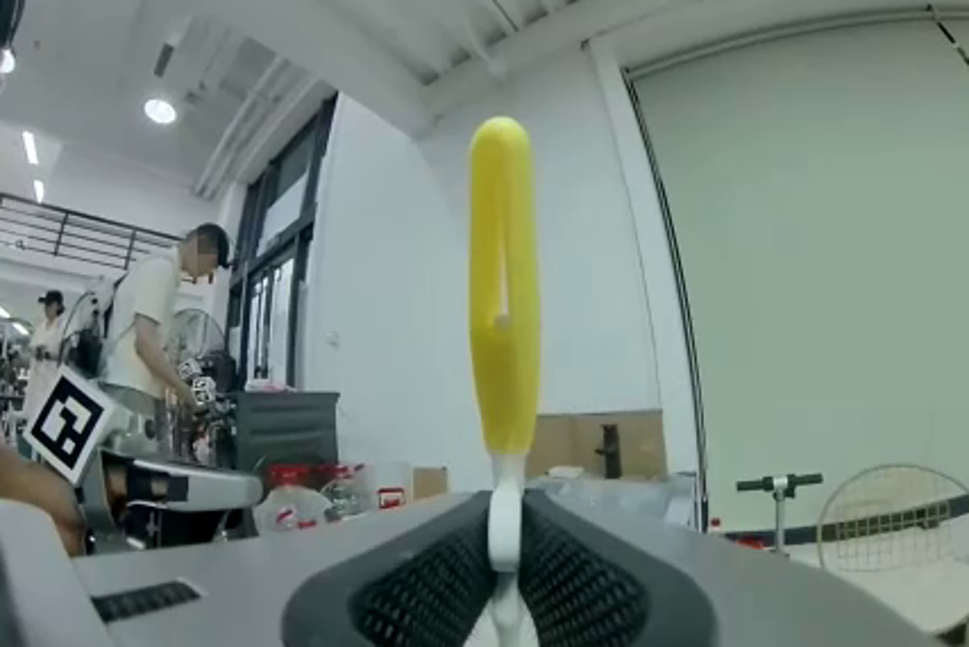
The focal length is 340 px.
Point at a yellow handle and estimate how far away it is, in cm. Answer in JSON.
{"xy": [514, 398], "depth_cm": 9.6}
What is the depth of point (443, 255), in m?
1.679
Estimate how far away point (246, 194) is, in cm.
471.8
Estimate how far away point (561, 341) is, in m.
1.309
